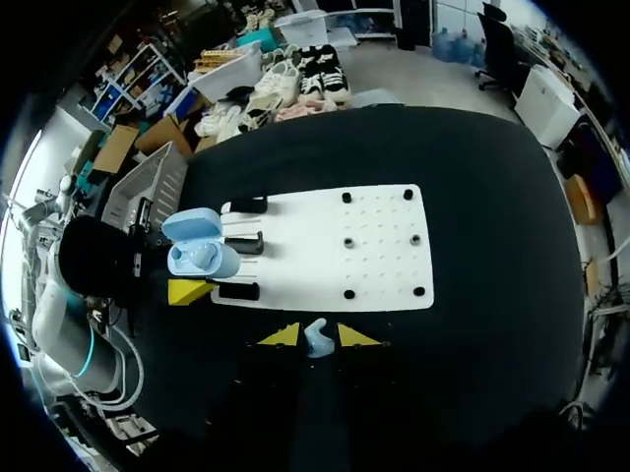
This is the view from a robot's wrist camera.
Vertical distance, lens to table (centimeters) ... 25.0
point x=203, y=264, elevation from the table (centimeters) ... 15.8
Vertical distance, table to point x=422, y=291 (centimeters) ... 1.6
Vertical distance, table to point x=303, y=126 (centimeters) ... 0.0
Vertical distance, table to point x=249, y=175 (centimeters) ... 0.0
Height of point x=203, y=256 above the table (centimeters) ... 16.0
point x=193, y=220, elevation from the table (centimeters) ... 16.9
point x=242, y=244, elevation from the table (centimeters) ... 3.3
